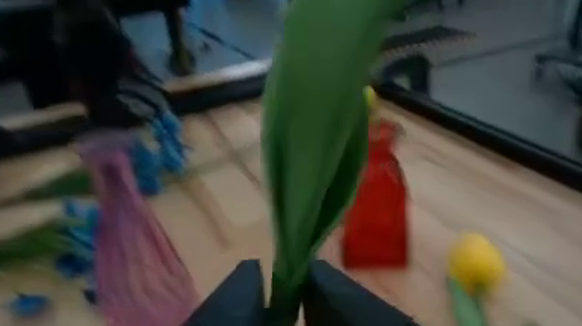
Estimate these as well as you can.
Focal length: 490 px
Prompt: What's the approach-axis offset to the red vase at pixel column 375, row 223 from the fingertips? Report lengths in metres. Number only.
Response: 0.234

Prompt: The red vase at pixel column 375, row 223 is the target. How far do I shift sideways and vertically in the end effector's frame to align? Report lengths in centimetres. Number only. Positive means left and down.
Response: -8.8, 8.9

